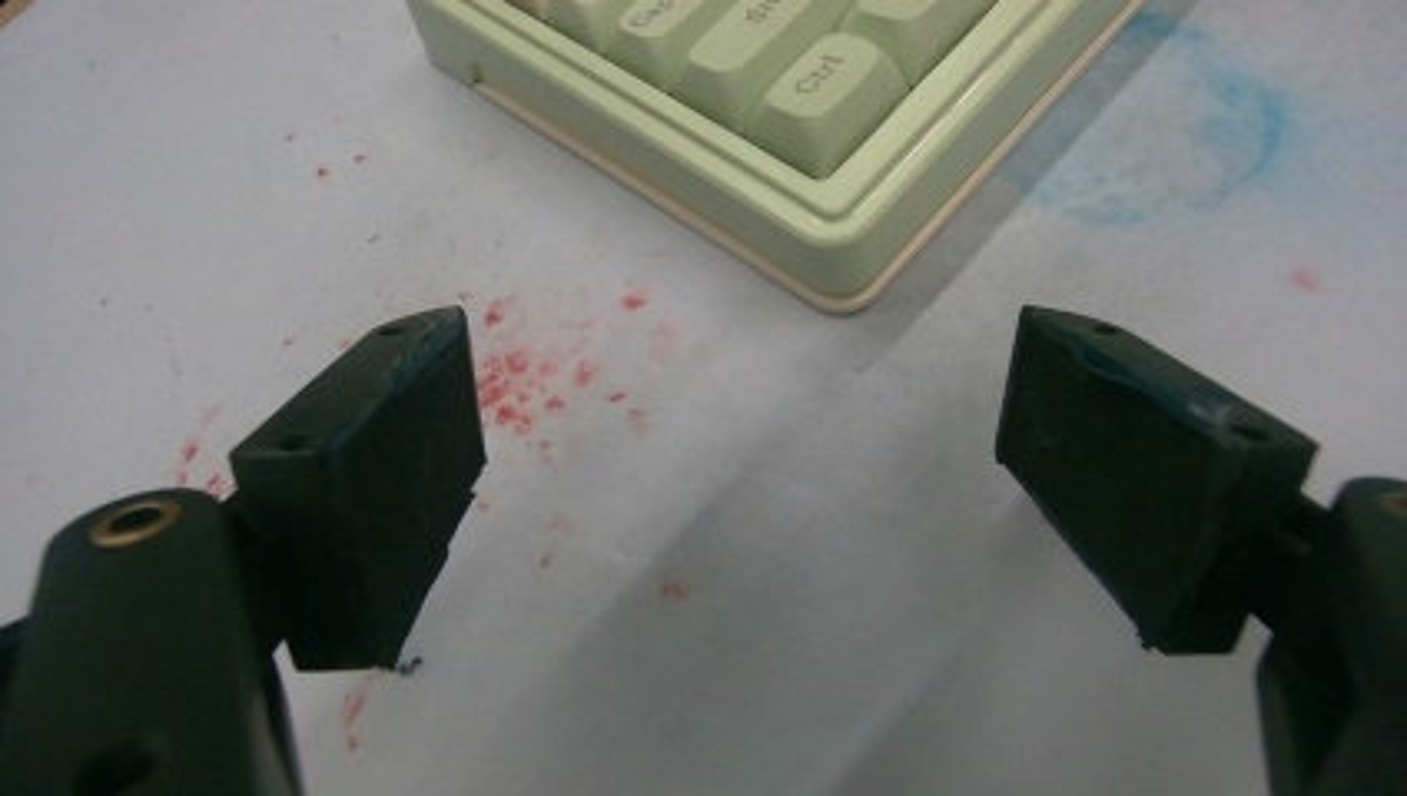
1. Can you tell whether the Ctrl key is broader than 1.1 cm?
yep
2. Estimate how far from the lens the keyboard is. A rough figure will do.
11 cm
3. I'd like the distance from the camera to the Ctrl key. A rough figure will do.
11 cm
